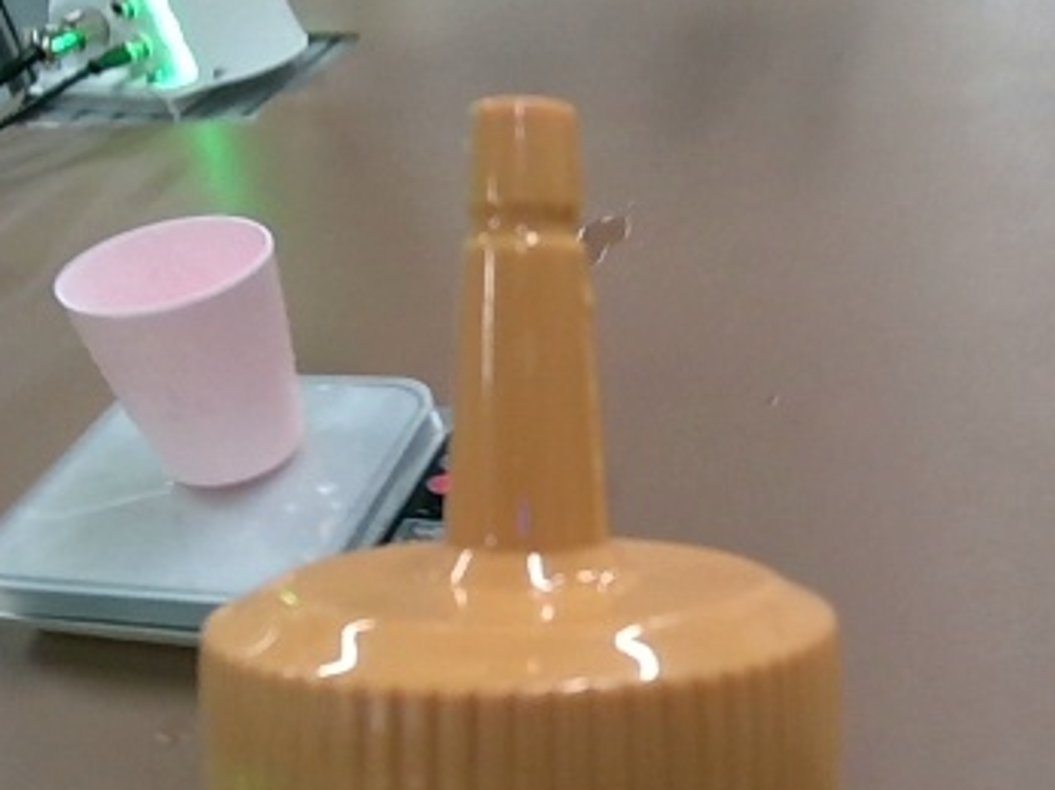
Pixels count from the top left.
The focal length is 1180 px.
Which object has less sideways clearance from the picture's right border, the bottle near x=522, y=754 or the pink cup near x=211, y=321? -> the bottle
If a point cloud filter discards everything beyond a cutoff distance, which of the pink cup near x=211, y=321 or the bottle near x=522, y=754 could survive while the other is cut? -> the bottle
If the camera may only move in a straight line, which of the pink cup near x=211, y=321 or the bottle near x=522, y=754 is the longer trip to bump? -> the pink cup
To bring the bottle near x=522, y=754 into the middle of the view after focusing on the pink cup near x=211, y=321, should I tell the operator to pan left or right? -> right
